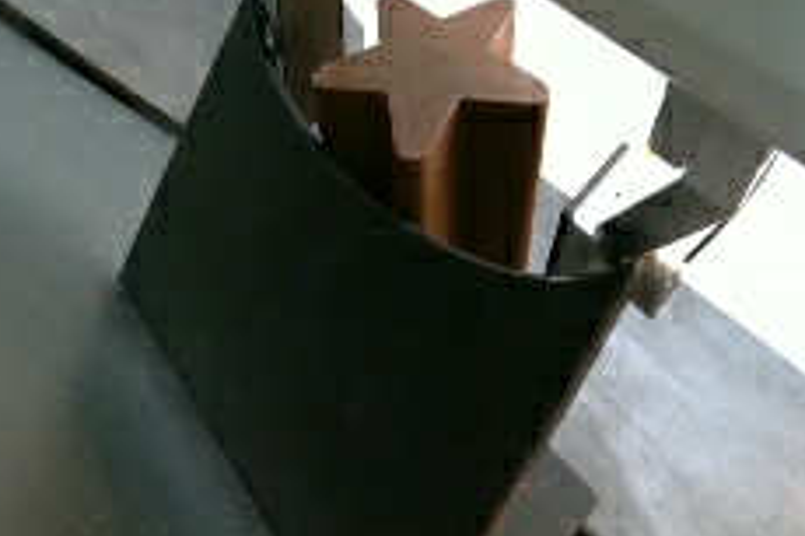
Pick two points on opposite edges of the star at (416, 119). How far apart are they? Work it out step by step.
Physical span ≈ 5.1 cm
Opposite edges: (320, 108), (542, 135)
Span in pixels = √((542 − 320)² + (135 − 108)²) = 224 px
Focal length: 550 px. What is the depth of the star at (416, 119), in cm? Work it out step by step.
Distance = focal length × physical span ÷ span in pixels = 550 × 5.1 ÷ 224 = 12.5 cm
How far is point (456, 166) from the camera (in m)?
0.124
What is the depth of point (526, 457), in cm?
9.6
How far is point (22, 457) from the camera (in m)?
0.087
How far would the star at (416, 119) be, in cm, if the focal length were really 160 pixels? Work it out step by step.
Distance = focal length × physical span ÷ span in pixels = 160 × 5.1 ÷ 224 = 3.6 cm
